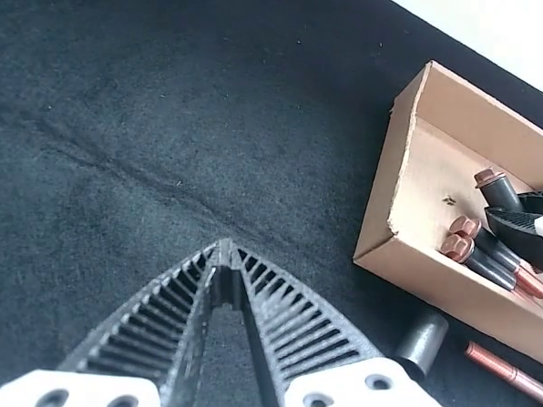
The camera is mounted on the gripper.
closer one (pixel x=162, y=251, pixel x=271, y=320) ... Pixel x=271, y=320.
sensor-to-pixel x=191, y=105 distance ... 0.237 meters.
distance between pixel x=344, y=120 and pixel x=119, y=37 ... 0.151 meters.
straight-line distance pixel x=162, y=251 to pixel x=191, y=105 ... 0.092 meters.
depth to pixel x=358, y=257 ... 0.224 meters.
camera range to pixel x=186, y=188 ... 0.210 meters.
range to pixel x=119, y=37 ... 0.239 meters.
